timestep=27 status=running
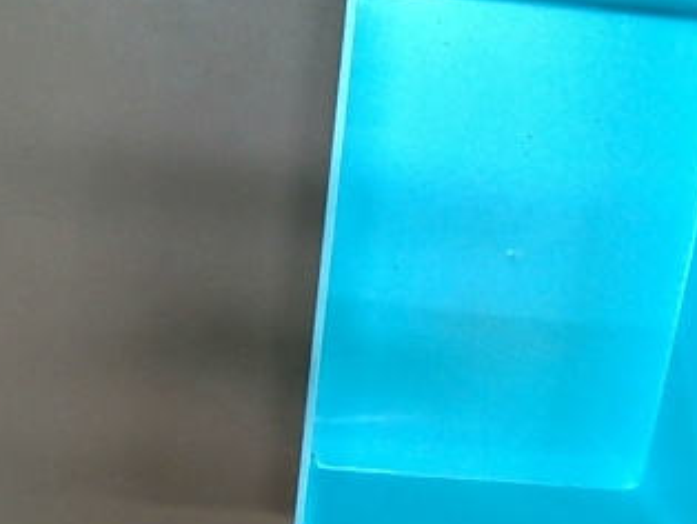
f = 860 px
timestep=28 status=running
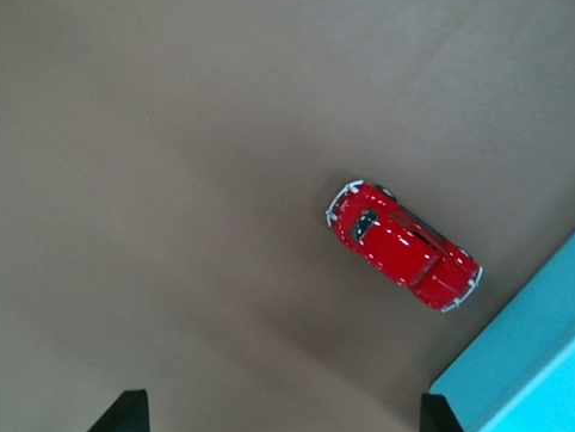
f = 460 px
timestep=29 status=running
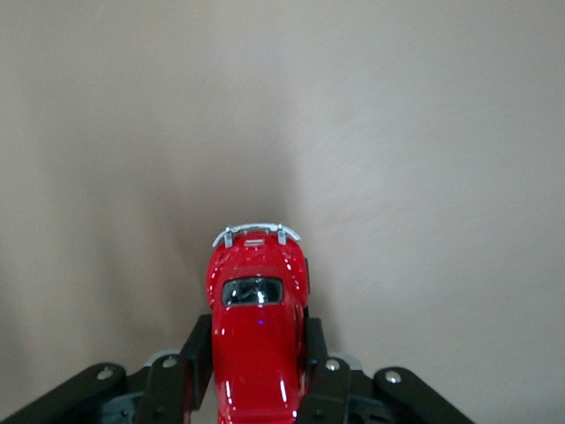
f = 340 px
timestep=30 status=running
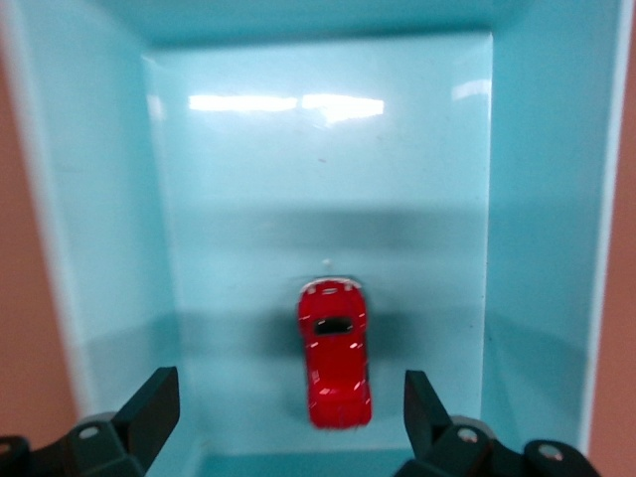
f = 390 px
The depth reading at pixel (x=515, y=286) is 9.3 in.
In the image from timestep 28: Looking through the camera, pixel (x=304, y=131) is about 12.8 in away.
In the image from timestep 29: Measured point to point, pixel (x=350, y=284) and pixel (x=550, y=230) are 4.4 in apart.
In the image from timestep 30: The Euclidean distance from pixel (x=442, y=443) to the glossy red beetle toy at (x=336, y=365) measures 5.8 in.
